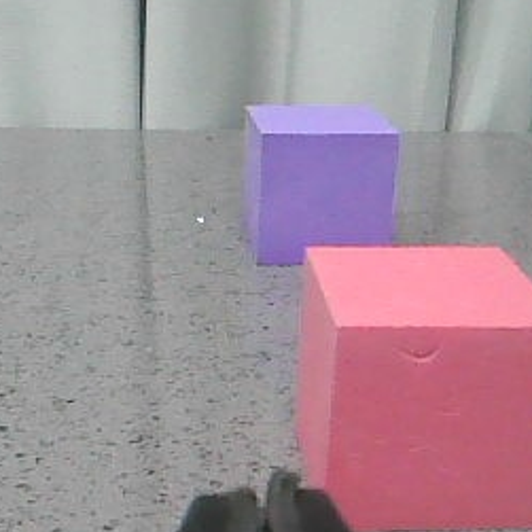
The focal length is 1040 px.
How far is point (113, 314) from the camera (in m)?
0.41
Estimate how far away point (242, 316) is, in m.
0.41
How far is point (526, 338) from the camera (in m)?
0.25
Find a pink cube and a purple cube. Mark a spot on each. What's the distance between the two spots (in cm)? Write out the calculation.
Pink cube: at (433, 346), depth ≈ 25.4 cm
Purple cube: at (321, 160), depth ≈ 44.5 cm
Difference in the image plane ≈ 7.7 cm
Depth difference = 44.5 − 25.4 = 19.1 cm
Straight-line distance = √(difference in the image plane² + depth difference²) = √(7.7² + 19.1²) = 20.6 cm
